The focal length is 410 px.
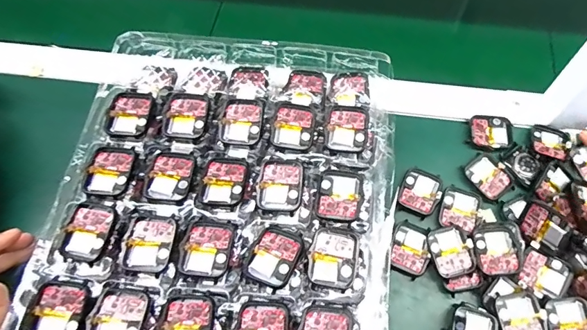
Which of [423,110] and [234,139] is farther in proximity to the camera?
[423,110]

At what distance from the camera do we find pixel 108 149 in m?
0.376

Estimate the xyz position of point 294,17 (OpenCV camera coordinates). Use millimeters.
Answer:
(3, -186, 507)

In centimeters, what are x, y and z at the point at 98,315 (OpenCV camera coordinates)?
(-13.6, 10.5, 32.0)

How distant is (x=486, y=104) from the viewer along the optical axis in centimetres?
42.2

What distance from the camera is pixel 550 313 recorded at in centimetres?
33.3

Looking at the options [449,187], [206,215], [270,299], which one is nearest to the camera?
[270,299]

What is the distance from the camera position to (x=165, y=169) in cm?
36.6

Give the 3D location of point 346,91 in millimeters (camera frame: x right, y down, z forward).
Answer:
(52, -71, 389)

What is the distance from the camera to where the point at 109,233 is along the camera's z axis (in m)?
0.344

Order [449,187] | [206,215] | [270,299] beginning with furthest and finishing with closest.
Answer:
[449,187]
[206,215]
[270,299]

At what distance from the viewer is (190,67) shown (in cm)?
40.9

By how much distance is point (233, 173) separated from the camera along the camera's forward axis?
362 mm

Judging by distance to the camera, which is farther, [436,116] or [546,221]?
[436,116]

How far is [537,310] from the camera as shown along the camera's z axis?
332 millimetres

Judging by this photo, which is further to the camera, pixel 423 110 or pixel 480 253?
pixel 423 110

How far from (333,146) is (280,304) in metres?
0.133

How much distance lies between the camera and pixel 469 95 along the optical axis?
430 millimetres

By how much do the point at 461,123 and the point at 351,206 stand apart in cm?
17.5

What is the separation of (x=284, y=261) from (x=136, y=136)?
17.5 cm

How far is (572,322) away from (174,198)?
346 mm

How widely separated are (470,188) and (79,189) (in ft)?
1.141

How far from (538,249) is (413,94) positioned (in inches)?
7.62
